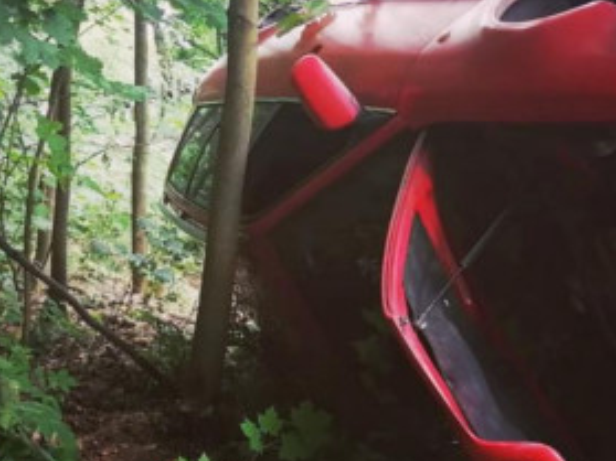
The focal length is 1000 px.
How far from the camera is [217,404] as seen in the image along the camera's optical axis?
3.83 metres

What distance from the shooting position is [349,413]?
3.64 m

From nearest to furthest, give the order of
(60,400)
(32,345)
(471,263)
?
(471,263)
(60,400)
(32,345)

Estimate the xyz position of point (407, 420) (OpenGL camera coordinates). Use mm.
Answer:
(352, -659, -3501)

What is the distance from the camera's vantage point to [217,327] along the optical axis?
380 cm

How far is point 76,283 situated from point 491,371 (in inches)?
222

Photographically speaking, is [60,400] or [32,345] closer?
[60,400]

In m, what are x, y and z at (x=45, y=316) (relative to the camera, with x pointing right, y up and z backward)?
(-1.37, -0.45, -5.47)

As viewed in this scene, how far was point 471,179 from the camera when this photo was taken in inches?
127

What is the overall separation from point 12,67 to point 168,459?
179 inches

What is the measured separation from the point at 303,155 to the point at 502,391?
3.81 feet

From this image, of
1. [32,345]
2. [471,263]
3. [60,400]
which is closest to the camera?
[471,263]

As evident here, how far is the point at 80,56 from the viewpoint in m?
3.47

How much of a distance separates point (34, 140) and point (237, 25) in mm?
2943

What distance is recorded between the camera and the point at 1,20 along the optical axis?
3.29 meters

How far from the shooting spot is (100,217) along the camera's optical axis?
10.1 m

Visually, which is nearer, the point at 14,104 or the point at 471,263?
the point at 471,263

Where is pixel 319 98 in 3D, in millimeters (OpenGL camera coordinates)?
(42, 436, -3286)

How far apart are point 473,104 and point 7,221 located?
4.91 metres

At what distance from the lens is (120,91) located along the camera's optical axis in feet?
13.0

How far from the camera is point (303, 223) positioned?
3.64 meters

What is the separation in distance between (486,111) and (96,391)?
7.92ft

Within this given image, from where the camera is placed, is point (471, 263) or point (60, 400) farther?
point (60, 400)
